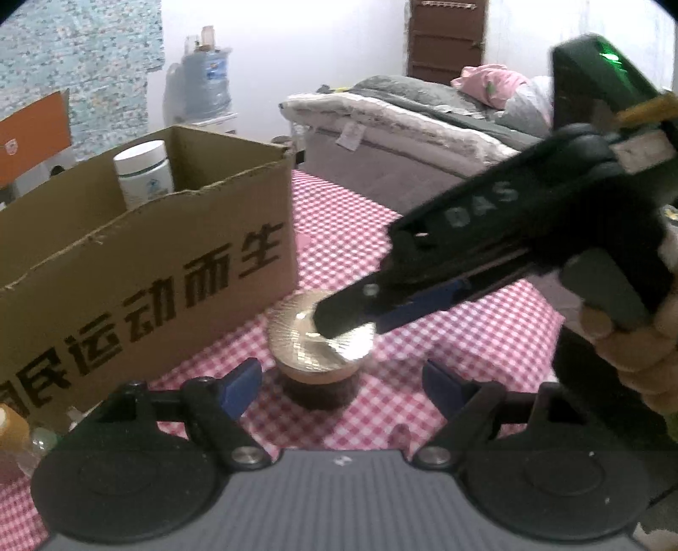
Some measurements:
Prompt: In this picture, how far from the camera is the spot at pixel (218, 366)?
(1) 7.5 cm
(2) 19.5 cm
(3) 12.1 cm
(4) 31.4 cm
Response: (2)

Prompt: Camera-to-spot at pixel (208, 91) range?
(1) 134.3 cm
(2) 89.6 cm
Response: (1)

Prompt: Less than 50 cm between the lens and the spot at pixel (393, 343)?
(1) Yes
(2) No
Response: (1)

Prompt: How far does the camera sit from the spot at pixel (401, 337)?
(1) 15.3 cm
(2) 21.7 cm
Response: (2)

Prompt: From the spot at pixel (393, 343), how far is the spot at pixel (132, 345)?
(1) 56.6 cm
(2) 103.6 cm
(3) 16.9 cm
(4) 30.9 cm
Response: (3)

